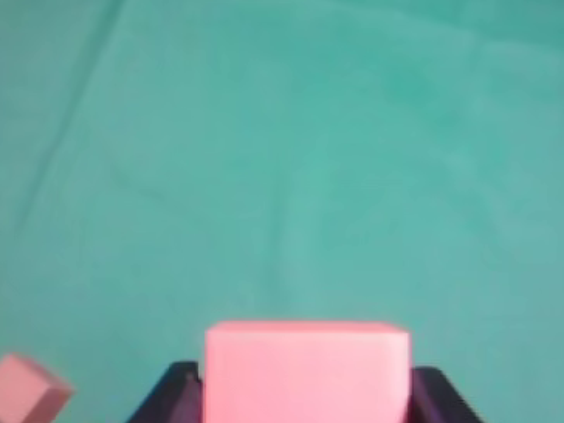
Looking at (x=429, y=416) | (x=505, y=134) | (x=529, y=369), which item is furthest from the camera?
(x=505, y=134)

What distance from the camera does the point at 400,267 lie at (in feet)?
1.351

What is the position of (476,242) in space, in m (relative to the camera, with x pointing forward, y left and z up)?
(0.410, -0.106, -0.017)

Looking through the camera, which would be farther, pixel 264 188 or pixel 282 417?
pixel 264 188

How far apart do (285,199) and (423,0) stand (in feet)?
0.509

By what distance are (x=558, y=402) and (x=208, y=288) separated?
7.49 inches

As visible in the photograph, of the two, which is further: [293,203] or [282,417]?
[293,203]

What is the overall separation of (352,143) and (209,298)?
121mm

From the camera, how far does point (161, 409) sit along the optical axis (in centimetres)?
10.0

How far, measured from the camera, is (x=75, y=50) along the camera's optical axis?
1.626 ft

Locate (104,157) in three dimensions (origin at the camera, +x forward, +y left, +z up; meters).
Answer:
(0.461, 0.107, 0.033)

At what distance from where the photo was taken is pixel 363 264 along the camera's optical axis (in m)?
0.415

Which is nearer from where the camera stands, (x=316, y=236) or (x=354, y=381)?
(x=354, y=381)

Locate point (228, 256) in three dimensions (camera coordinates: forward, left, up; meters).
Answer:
(0.427, 0.030, -0.025)

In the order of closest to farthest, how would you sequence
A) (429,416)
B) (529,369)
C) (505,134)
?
1. (429,416)
2. (529,369)
3. (505,134)

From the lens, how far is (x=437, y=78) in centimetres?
44.7

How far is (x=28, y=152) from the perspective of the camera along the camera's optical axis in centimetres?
47.3

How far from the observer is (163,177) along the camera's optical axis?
450mm

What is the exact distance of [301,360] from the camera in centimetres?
11.0

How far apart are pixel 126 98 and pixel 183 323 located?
0.150 meters

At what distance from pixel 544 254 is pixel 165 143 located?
22.7 centimetres

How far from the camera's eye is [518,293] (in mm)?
397

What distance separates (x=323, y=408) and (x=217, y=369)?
0.63 inches
